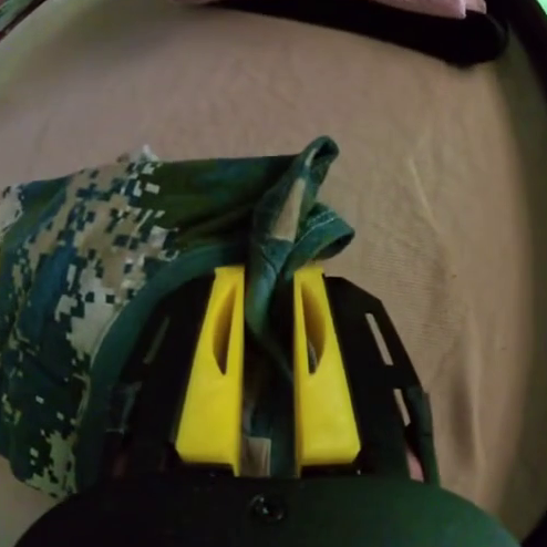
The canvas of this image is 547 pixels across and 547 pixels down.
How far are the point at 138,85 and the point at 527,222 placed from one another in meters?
0.357

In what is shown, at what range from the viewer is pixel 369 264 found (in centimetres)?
18.9

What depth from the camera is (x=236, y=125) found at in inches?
8.86

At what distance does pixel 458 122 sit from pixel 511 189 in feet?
0.212

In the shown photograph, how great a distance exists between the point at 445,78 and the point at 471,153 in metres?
0.076

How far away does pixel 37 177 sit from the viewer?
0.852 ft

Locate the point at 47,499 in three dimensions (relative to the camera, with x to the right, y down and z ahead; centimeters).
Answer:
(-20.9, 21.2, 19.3)

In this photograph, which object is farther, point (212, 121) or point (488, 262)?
point (212, 121)

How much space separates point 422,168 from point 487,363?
0.137 meters

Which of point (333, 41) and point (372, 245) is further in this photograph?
point (333, 41)

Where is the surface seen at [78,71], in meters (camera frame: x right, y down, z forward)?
(-0.240, -0.249, 0.287)

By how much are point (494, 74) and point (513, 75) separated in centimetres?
2.2

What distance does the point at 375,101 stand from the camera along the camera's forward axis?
0.211 m

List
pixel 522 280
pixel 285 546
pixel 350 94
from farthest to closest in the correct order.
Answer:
pixel 350 94
pixel 522 280
pixel 285 546

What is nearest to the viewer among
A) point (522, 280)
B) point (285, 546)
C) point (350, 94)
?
point (285, 546)

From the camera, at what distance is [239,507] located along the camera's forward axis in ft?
0.146

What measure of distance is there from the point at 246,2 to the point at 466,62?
8.84 inches

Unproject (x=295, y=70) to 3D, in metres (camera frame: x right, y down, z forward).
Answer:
(0.019, -0.171, 0.228)

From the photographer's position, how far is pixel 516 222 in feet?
0.580

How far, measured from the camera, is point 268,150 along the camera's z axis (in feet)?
0.709

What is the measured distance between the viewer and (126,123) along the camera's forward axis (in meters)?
0.248

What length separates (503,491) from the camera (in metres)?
0.144
